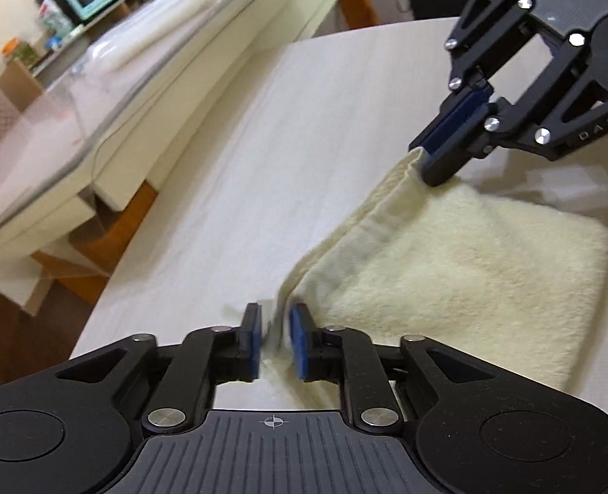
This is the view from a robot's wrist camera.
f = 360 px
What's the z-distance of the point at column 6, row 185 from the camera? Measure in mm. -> 313 millimeters
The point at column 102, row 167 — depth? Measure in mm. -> 256 millimeters
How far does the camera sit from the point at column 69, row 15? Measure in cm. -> 112.2 centimeters
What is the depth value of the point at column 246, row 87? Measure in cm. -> 38.3 centimeters
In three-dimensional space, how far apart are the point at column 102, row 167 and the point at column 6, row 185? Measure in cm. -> 19.2 centimeters
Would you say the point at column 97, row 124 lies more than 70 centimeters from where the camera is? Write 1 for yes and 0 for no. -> 0
